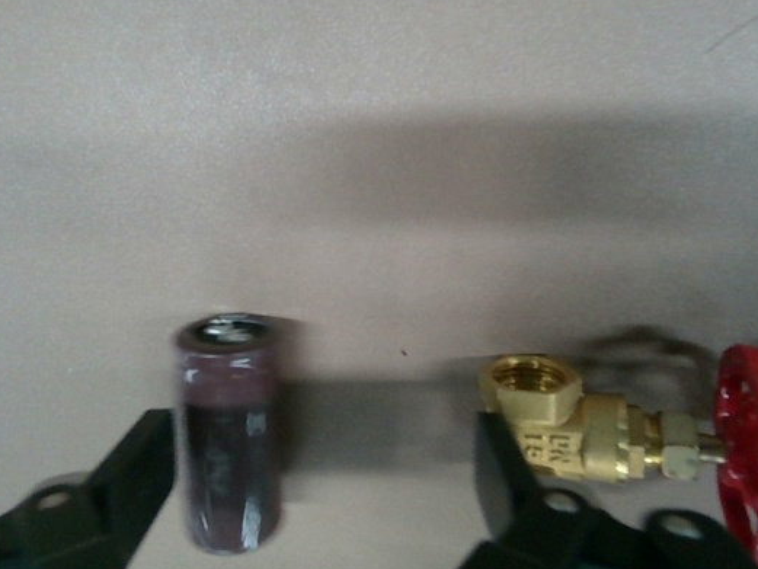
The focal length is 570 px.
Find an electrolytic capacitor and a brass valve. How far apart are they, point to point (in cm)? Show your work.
Electrolytic capacitor: at (227, 351), depth ≈ 15.0 cm
Brass valve: at (573, 432), depth ≈ 14.2 cm
Difference across the image ≈ 9.1 cm
Depth difference = 15.0 - 14.2 = 0.8 cm
Total distance = √(difference across the image² + depth difference²) = √(9.1² + 0.8²) = 9.1 cm
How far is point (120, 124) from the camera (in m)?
0.165
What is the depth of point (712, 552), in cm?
9.2
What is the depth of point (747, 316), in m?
0.155
